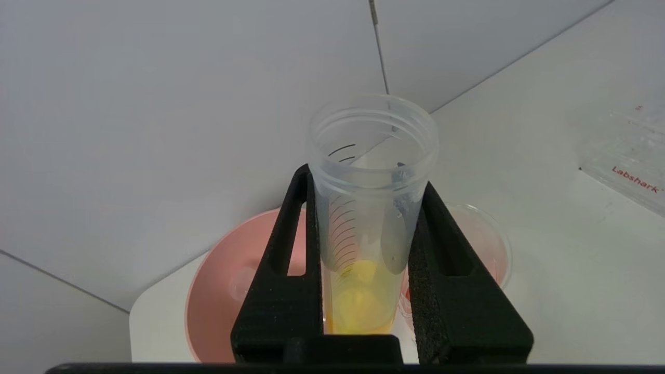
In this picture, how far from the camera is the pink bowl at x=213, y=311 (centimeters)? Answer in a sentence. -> Measured from the camera, the pink bowl at x=213, y=311 is 29.4cm away.
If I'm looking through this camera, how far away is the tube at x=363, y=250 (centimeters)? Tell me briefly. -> The camera is separated from the tube at x=363, y=250 by 10.3cm.
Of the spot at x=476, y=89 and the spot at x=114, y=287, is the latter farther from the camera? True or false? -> false
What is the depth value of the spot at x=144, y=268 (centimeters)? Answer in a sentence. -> From where the picture was taken, the spot at x=144, y=268 is about 38.1cm away.
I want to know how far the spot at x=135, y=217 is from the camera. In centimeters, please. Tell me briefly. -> The camera depth at the spot at x=135, y=217 is 33.6cm.
